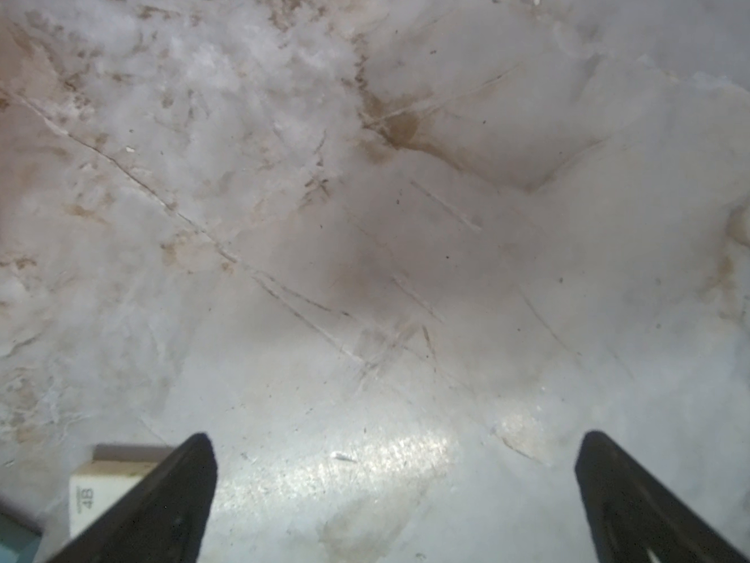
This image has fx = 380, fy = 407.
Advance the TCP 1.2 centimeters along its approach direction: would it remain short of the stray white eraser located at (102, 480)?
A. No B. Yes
B
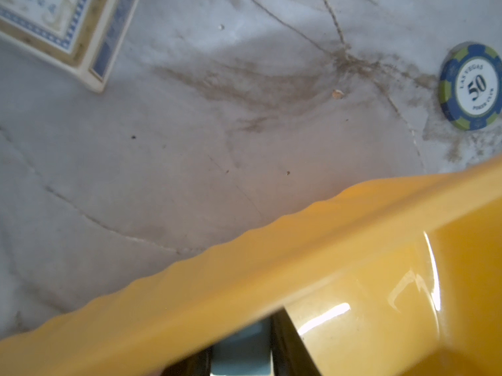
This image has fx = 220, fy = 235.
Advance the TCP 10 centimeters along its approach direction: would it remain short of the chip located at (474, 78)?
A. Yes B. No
B
